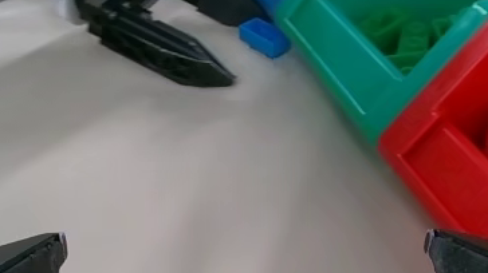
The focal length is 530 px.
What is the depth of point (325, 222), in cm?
24.1
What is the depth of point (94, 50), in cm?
35.7
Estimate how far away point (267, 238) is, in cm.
23.8
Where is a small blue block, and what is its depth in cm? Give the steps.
Location: (259, 34)
Edges: (244, 24), (286, 52)
Apparent span = sqrt((286 - 244)**2 + (52 - 24)**2) = 50 px
Real span ~ 3.2 cm
Distance from the camera = focal length * real span / apparent span = 530 * 3.2 / 50 = 33.9 cm
